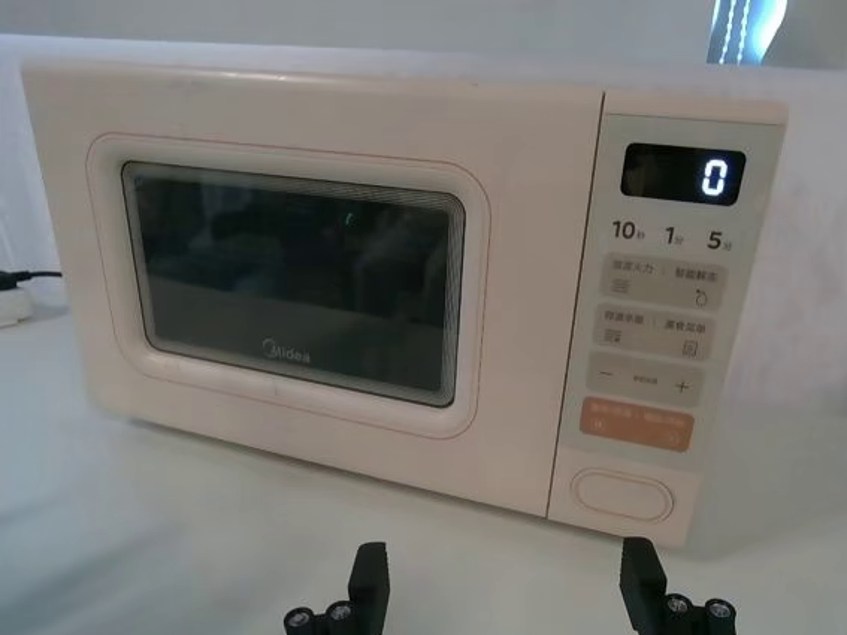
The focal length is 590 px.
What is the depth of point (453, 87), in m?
0.282
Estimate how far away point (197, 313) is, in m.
0.382
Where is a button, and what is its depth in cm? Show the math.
Position in the image: (623, 493)
Edges: (573, 484), (672, 505)
Size in the image = √((672 - 573)² + (505 - 484)²) = 101 px
True size ≈ 5.5 cm
Distance from the camera = focal length · true size / size in the image = 590 · 5.5 / 101 = 32.1 cm
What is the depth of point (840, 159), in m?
0.543
